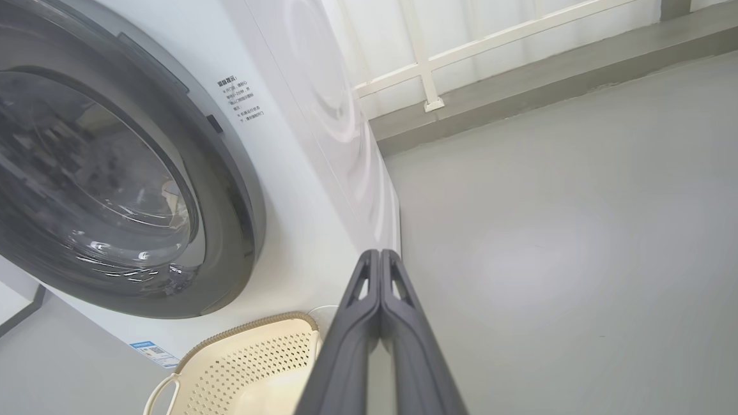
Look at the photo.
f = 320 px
How far away does the surface at (680, 195) sit from the point where this was shot (centimeters)?
61.6 cm
How much distance separates the camera from the white railing at (423, 74) (centimeters)?
124.5 cm
what is distance of the basket at (250, 361) to the camera
[centimeters]
60.3 cm
Depth to the surface at (211, 297), please. [centimeters]
47.4 cm
Kindly provide the distance between the basket at (250, 361) and the white railing at (423, 74). [centimeters]
113.6 cm
